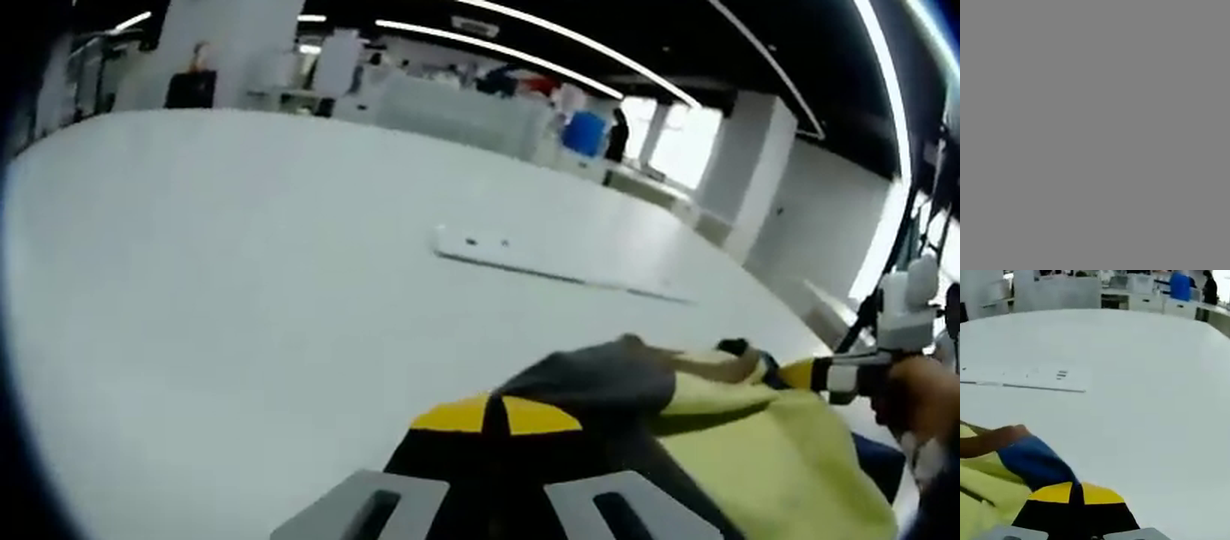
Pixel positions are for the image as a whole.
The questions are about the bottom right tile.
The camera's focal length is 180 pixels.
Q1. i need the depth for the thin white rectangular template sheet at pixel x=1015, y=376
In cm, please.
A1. I'd say 25.2 centimetres.

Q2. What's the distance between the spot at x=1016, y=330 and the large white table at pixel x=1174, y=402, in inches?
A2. Roughly 18.8 inches.

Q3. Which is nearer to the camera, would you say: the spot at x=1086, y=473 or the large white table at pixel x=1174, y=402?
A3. That's the spot at x=1086, y=473.

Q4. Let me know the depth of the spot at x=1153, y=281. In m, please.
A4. 1.581 metres, roughly.

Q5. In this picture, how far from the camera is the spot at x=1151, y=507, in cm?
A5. I'd estimate 11.2 centimetres.

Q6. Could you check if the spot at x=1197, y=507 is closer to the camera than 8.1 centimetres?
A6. no

